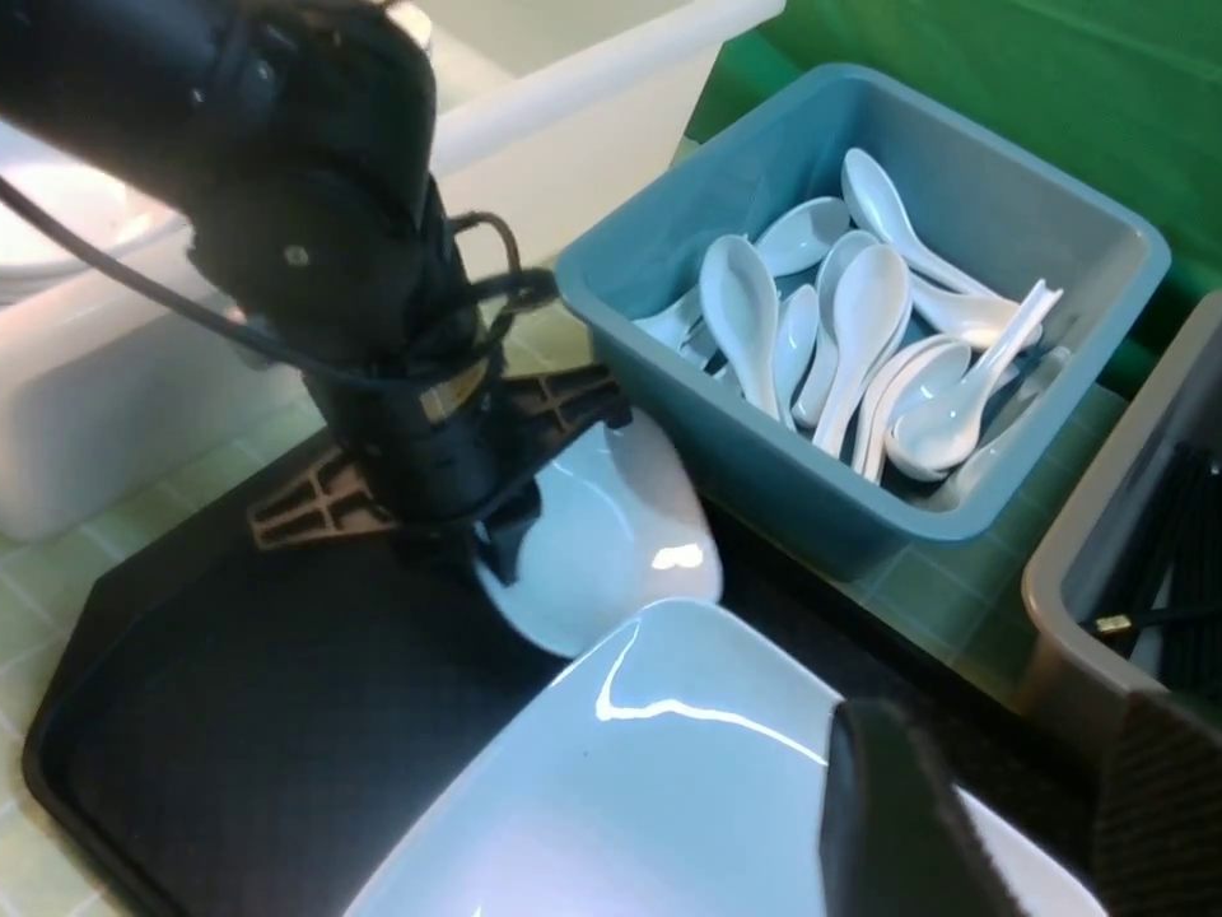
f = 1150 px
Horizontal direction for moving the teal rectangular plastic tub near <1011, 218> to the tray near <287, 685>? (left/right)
left

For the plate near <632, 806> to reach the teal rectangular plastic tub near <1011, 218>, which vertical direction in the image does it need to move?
up

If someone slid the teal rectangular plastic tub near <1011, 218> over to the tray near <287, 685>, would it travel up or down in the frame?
down

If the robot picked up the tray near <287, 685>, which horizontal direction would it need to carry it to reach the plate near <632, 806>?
right

